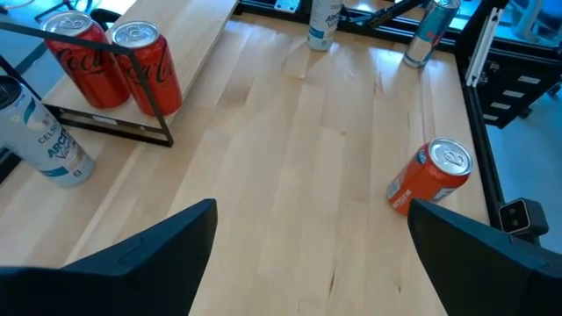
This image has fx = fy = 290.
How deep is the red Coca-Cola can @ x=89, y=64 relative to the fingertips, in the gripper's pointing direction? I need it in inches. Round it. 11 inches
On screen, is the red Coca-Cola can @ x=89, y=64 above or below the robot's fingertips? above
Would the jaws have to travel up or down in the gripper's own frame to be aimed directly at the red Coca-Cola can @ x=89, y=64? up
